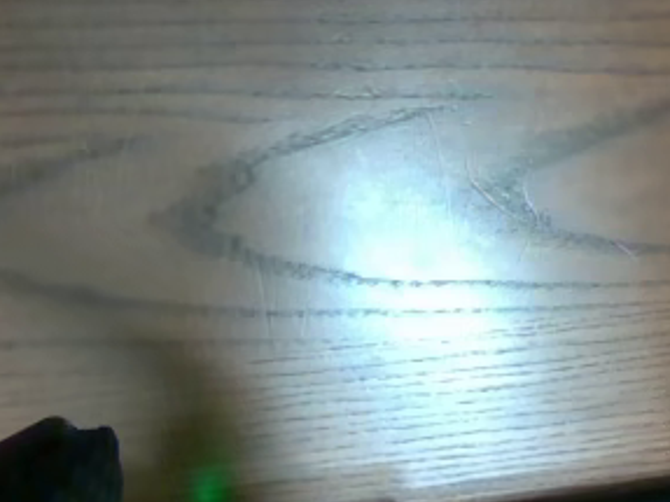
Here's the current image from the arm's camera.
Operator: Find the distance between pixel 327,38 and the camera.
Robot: ~25.0 centimeters
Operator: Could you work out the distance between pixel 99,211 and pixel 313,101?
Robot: ~8.5 centimeters
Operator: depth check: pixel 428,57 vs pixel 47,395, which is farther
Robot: pixel 47,395
